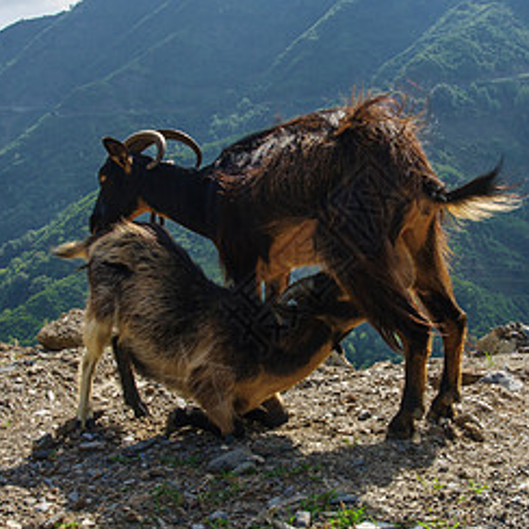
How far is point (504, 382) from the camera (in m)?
6.090
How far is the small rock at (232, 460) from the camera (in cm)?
472.3
